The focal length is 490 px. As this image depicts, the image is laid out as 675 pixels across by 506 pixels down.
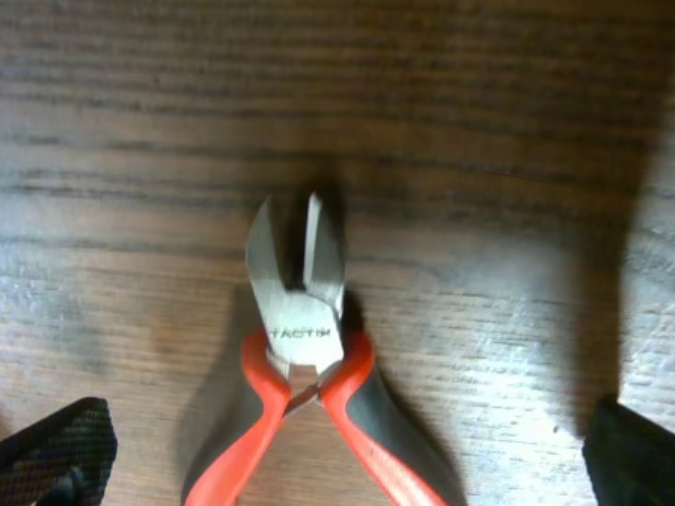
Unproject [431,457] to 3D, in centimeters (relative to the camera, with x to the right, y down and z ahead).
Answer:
(2.0, 4.3, 10.2)

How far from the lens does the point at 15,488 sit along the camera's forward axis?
0.231 feet

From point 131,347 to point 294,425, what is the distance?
0.038 metres

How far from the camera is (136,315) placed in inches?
3.84

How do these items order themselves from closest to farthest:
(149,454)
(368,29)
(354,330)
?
(368,29) → (354,330) → (149,454)

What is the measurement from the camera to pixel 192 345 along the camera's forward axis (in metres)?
0.100

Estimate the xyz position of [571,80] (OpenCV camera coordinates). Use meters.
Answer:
(0.032, -0.024, 0.065)

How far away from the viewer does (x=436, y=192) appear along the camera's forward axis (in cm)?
7.6

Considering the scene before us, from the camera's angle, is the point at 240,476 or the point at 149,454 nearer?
the point at 240,476

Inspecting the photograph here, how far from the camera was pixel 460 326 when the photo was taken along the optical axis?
8.9 cm

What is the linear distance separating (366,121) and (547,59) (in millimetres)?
26

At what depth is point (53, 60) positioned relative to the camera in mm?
73

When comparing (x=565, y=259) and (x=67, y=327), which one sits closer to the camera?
(x=565, y=259)

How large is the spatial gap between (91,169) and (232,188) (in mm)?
24

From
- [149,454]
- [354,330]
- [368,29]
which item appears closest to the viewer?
[368,29]

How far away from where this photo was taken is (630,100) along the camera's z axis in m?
0.066

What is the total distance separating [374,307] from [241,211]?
0.029m

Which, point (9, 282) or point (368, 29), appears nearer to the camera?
point (368, 29)

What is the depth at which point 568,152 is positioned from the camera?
0.070 meters

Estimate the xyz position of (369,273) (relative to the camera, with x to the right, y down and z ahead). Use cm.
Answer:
(0.6, 0.4, 8.6)

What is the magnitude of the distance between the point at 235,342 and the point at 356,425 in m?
0.029

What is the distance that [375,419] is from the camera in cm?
8.8

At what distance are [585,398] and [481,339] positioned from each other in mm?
25
